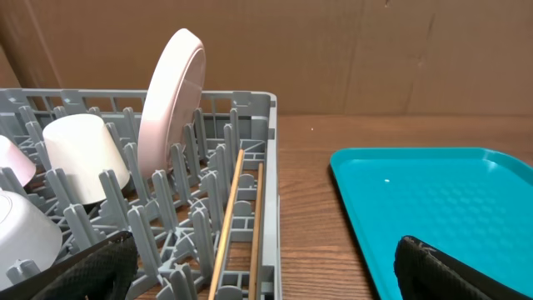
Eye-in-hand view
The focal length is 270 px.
The along-axis distance from the fingertips to the rack @ (268, 167) works out to 145 millimetres.
